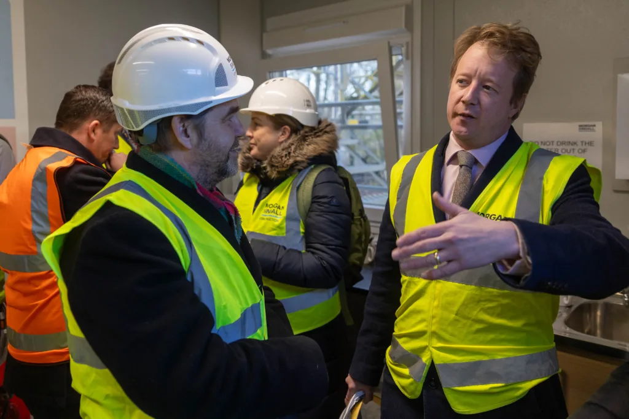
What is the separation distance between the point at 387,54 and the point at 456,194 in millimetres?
1729

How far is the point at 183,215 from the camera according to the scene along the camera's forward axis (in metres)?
0.94

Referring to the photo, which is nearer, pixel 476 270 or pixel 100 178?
pixel 476 270

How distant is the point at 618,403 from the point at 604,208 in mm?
1426

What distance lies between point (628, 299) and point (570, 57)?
42.9 inches

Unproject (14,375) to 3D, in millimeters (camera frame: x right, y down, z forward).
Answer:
(-1094, 604, 1831)

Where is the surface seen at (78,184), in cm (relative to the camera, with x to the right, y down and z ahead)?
(-82, -9, 175)

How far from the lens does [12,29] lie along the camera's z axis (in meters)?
2.55

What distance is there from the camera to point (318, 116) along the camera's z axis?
2223 mm

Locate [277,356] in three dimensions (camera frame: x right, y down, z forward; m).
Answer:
(-0.07, 0.27, 0.93)

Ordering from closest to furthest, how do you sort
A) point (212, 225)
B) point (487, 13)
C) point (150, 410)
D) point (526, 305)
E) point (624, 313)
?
1. point (150, 410)
2. point (212, 225)
3. point (526, 305)
4. point (624, 313)
5. point (487, 13)

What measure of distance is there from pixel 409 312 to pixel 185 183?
69cm

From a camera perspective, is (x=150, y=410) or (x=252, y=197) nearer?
(x=150, y=410)

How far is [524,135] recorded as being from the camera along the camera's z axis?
2.45 m

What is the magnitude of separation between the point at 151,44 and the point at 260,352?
649 mm

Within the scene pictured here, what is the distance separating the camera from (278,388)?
91 cm

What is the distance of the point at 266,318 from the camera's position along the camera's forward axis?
1.18 m

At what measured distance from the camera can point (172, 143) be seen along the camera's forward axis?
3.45 ft

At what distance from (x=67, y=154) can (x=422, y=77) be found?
1.86m

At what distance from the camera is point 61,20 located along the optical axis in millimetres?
2729

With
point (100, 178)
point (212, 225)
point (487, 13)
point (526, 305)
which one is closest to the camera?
point (212, 225)

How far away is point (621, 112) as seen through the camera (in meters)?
2.14
